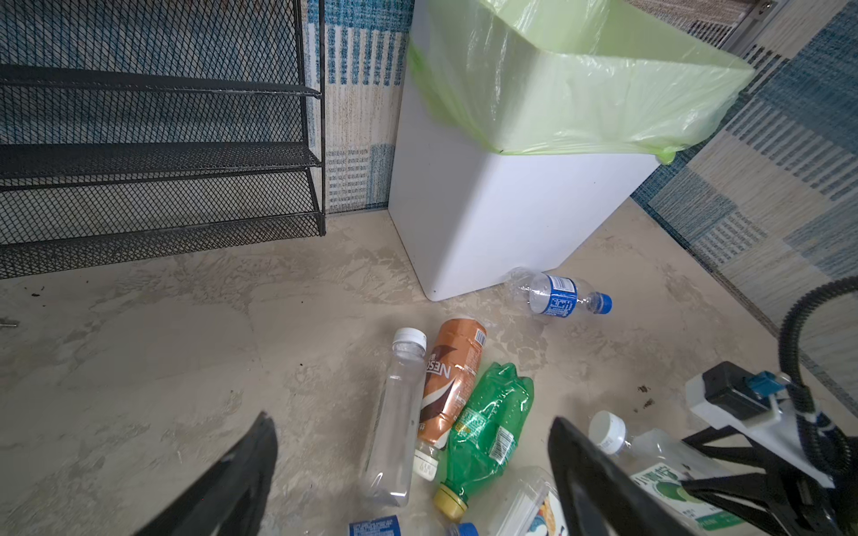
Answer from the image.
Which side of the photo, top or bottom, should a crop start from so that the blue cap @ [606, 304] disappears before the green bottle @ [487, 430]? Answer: top
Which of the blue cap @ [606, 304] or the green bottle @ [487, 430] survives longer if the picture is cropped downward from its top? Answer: the green bottle
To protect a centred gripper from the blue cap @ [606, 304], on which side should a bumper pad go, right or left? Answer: right
